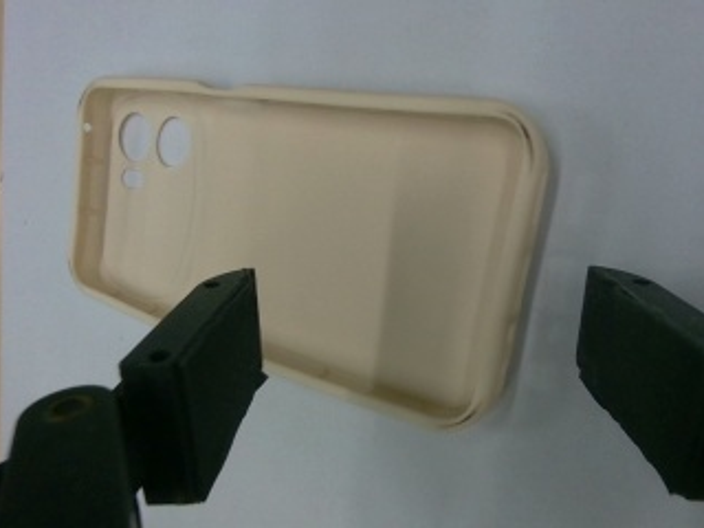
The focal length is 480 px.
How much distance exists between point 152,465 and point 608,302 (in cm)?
7.8

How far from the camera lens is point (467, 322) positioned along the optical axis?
0.395ft

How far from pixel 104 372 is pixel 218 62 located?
133 mm

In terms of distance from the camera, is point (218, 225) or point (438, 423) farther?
point (218, 225)

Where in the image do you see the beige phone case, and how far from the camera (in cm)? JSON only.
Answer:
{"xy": [313, 240], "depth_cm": 14.3}

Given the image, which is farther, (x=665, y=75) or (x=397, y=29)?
(x=397, y=29)

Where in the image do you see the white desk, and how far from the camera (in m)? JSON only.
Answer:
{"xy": [687, 133], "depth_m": 0.095}

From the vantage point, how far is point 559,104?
108mm

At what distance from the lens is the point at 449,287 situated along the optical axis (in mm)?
122

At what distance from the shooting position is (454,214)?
4.74 inches

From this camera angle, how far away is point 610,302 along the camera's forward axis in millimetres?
80

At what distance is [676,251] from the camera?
0.319 feet

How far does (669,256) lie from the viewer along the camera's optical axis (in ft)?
0.321

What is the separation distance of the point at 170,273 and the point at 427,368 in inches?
4.03

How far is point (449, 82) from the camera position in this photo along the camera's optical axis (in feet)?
0.397

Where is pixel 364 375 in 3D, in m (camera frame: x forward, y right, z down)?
(0.136, 0.004, 0.032)

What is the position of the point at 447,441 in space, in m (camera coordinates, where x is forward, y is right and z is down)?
(0.126, 0.026, 0.048)

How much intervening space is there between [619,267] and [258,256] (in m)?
0.103

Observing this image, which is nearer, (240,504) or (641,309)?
(641,309)
